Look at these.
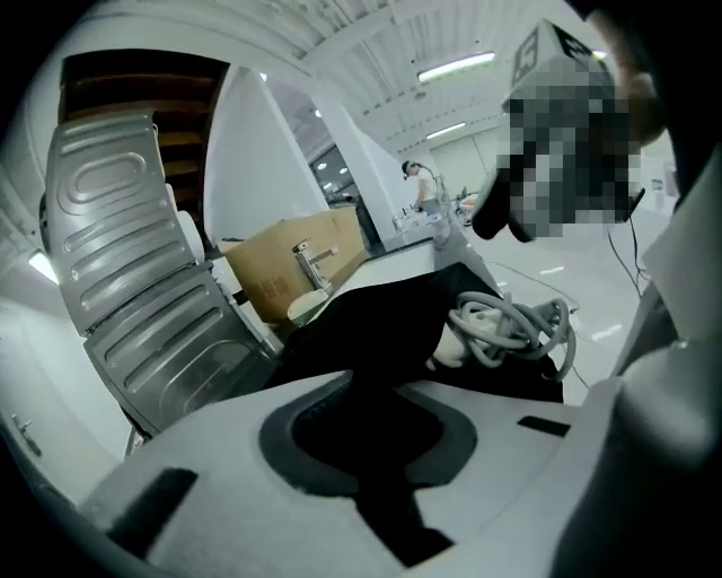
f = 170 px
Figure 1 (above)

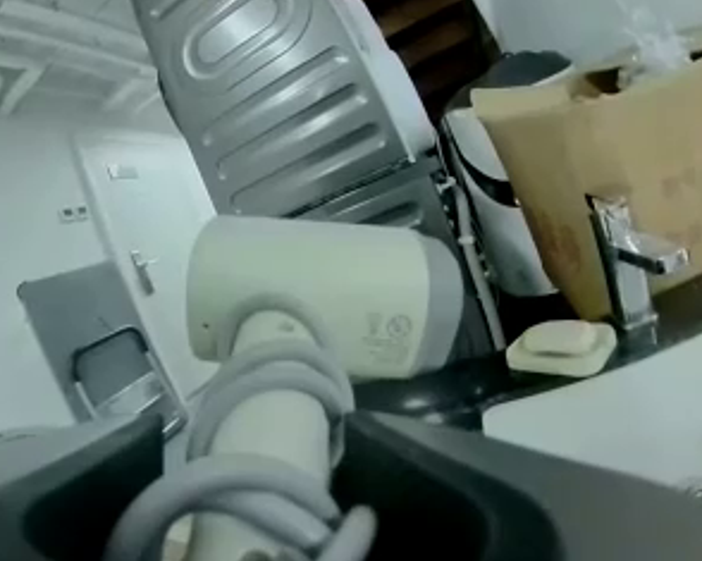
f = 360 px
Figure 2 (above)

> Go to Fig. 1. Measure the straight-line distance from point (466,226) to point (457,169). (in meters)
2.95 m.
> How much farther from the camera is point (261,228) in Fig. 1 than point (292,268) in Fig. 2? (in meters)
1.19 m.
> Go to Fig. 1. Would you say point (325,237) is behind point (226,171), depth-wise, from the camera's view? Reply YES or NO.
NO.
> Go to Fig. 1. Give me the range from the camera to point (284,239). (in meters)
0.57 m.
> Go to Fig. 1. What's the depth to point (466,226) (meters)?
3.24 m.
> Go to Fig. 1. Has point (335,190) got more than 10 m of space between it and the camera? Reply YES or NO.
NO.
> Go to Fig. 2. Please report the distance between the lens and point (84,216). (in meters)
1.89 m.
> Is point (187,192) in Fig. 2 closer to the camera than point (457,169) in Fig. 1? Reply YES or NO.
YES.
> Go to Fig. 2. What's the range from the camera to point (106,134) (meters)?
2.20 m.
